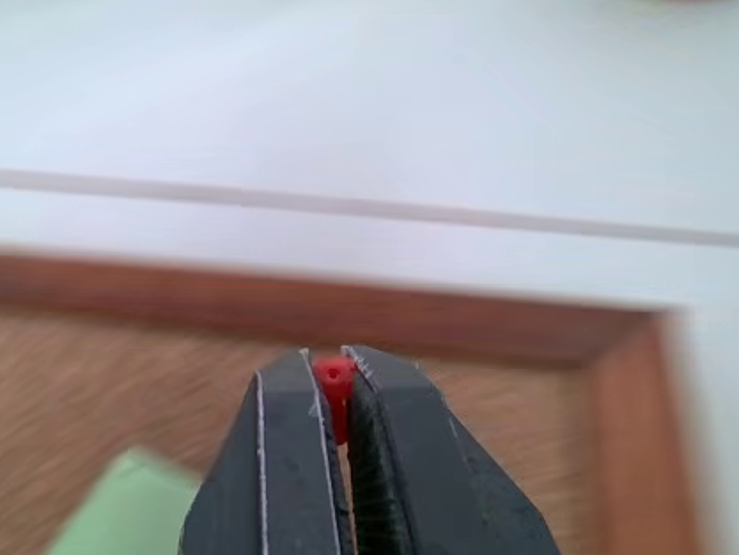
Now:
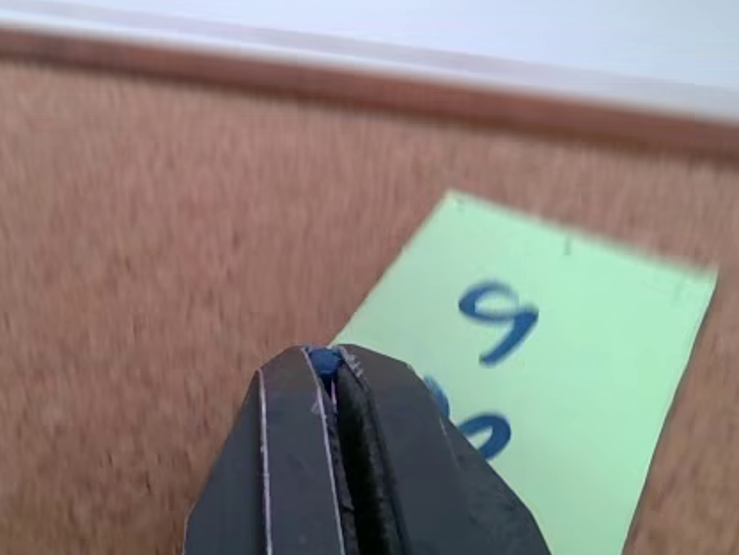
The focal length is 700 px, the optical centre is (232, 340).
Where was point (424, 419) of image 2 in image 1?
on the gripper
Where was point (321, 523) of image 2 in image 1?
on the gripper
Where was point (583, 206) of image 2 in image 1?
hidden
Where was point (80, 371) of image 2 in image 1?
out of view
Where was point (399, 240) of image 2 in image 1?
[33, 514]
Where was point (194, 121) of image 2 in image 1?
out of view
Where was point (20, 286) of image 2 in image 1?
out of view
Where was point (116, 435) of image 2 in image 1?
out of view
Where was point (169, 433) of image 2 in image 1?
out of view
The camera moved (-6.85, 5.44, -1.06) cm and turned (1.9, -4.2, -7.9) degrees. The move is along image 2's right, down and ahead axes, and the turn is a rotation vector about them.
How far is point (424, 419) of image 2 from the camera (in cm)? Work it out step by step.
Same point in image 1: it moves with the camera, so can't triangulate
Depth ≈ 7.6 cm
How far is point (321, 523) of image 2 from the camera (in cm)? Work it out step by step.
Same point in image 1: it moves with the camera, so can't triangulate
Depth ≈ 6.3 cm
